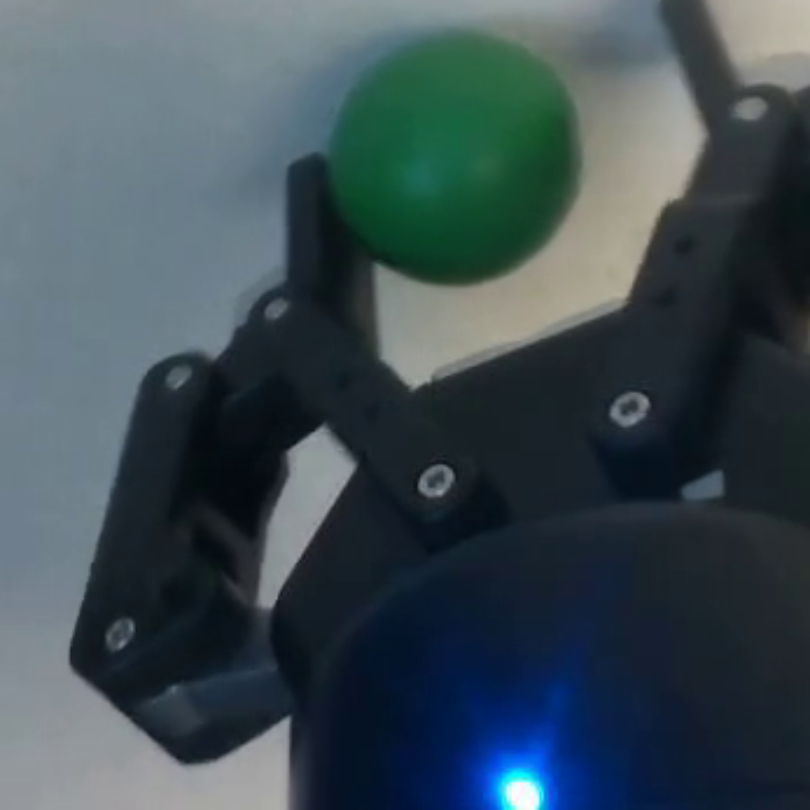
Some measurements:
Question: With the gripper opened to 3.2 in, will the ball fit between the fingers? (yes/no)
Answer: Yes.

Question: The ball is how far from the camera? (Unit: inches) Round it.
Answer: 9 in.

